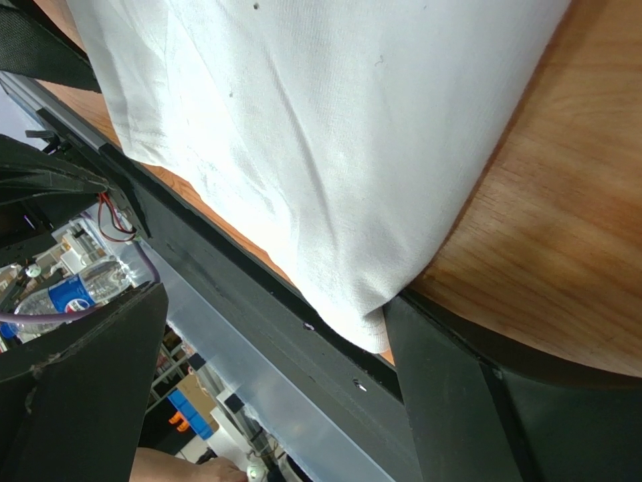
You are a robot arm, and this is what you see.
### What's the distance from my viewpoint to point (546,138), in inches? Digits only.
3.3

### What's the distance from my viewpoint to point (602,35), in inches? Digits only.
2.7

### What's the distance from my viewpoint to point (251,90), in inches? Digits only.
5.1

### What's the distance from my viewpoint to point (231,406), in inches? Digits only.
28.1

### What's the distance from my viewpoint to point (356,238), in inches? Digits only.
5.2

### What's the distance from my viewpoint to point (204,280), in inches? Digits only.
13.7

